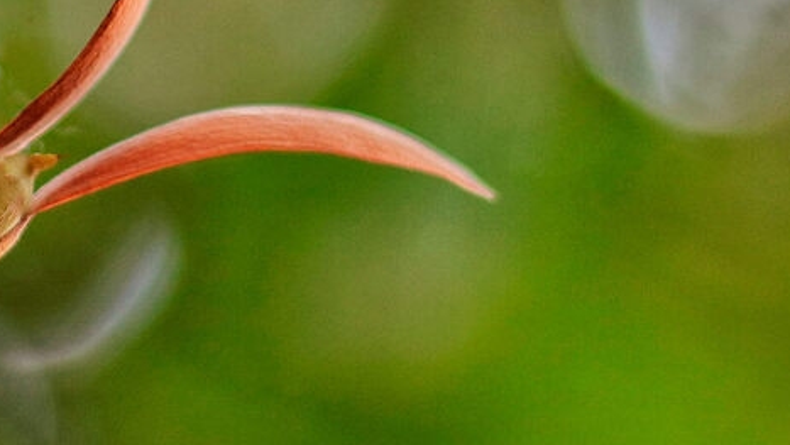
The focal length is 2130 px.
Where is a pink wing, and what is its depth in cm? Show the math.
Location: (247, 141)
Edge pixels: (32, 197), (488, 185)
Apparent span = √((488 − 32)² + (197 − 185)²) = 456 px
Real span ≈ 6.2 cm
Depth = focal length × real span / apparent span = 2130 × 6.2 / 456 = 29.0 cm
